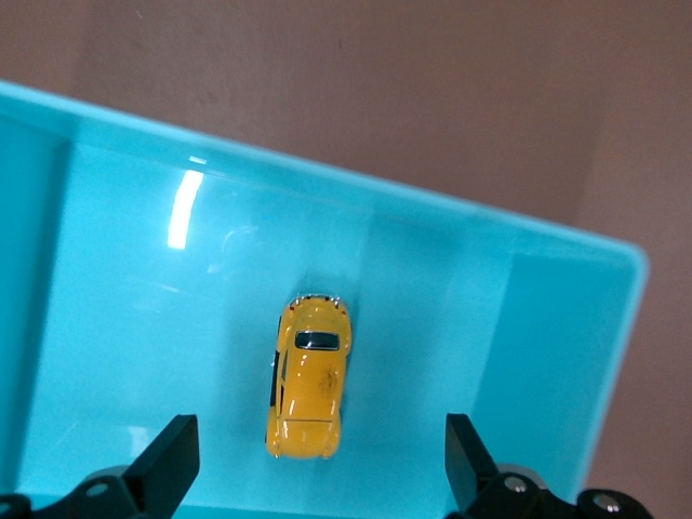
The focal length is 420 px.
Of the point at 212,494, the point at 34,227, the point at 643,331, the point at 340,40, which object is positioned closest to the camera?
the point at 34,227

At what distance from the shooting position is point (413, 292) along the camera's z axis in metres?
0.275

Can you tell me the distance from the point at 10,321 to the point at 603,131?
0.385 meters

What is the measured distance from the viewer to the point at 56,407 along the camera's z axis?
250mm

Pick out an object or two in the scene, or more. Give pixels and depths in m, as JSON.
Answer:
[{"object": "car", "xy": [310, 378], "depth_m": 0.233}, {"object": "bin floor", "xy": [427, 335], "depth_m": 0.282}]

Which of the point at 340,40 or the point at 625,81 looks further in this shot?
the point at 625,81

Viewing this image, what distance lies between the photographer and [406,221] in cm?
26.4

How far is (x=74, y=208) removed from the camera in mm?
232

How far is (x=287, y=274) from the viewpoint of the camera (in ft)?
0.848

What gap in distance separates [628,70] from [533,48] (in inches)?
2.88

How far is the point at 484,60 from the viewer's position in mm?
266

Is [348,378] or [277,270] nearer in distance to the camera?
[277,270]

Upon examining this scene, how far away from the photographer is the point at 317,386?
0.234 m

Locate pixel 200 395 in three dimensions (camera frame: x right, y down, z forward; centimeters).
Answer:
(-9.4, 8.3, 26.3)

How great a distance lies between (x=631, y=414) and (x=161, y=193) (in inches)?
14.79

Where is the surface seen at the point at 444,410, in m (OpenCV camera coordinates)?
(0.067, 0.103, 0.294)

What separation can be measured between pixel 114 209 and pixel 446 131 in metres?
0.205

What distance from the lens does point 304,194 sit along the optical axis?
25.1cm
